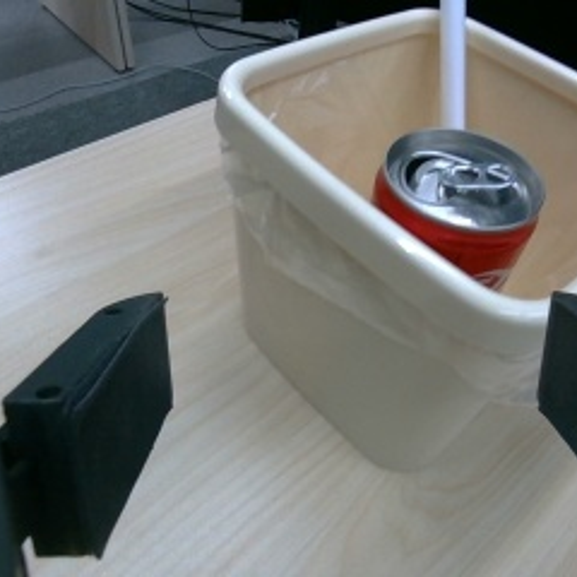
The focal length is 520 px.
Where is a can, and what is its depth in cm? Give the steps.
Location: (457, 186)
Endpoints: (393, 144), (527, 237)
Size in pixels = √((527 - 393)² + (237 - 144)²) = 163 px
Real size ≈ 5.6 cm
Distance = focal length × real size / size in pixels = 520 × 5.6 / 163 = 17.9 cm
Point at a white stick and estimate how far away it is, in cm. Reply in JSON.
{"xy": [453, 102], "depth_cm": 25.9}
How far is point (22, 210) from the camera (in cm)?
35.0
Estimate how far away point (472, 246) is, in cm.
16.0
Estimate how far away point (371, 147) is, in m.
0.298
